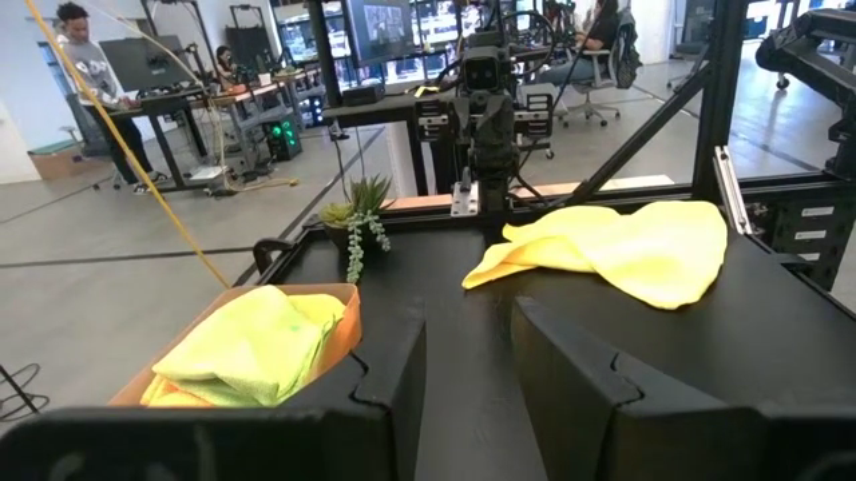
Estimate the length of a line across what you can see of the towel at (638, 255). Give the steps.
Real size ≈ 31.4 cm
Opposite edges: (484, 255), (722, 255)
Size in the image = 722 − 484 = 238 px
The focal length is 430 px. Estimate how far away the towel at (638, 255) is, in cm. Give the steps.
Depth = focal length × real size ÷ size in the image = 430 × 31.4 ÷ 238 = 56.7 cm
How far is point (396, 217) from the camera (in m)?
0.841
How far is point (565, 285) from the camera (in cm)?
58.0
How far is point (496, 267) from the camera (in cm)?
62.1
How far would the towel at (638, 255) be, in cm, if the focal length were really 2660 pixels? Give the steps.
Depth = focal length × real size ÷ size in the image = 2660 × 31.4 ÷ 238 = 350.9 cm
